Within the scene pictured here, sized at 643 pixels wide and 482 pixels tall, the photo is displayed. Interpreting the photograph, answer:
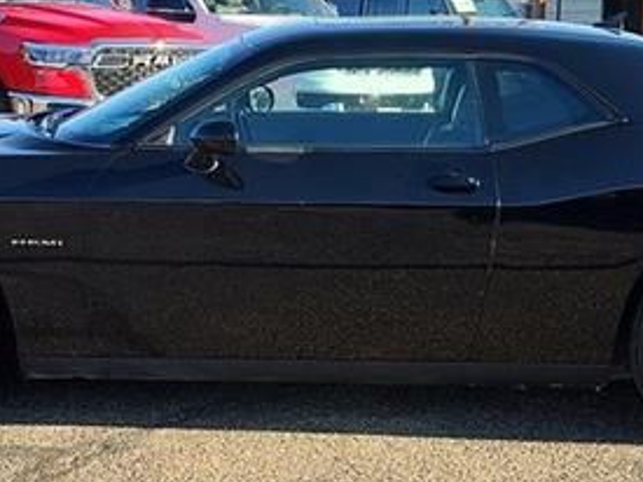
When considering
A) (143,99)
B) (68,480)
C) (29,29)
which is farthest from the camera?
(29,29)

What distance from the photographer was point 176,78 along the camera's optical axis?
5.08 m

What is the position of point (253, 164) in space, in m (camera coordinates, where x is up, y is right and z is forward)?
(0.26, -0.24, 4.66)

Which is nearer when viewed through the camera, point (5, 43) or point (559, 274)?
point (559, 274)

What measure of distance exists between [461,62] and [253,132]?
30.8 inches

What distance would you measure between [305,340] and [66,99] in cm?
603

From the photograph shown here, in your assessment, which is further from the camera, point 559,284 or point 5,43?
point 5,43

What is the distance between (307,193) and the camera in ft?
15.1

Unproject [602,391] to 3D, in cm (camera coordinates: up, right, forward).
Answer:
(-60, 112, 531)

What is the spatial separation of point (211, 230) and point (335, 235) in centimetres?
43

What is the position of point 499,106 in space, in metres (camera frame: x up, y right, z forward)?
(0.48, 0.63, 4.72)

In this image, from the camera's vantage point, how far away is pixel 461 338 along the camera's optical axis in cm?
466

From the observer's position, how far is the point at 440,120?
4722mm

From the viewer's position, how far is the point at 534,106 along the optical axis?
4720 millimetres

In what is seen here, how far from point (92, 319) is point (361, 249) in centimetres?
98

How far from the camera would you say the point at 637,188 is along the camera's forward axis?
4589mm

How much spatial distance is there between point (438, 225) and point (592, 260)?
55cm

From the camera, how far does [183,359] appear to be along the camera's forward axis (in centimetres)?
472

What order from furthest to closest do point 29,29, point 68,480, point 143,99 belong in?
1. point 29,29
2. point 143,99
3. point 68,480

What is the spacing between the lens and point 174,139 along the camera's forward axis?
471 cm

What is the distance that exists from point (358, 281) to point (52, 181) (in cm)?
113

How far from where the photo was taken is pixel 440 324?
15.2ft
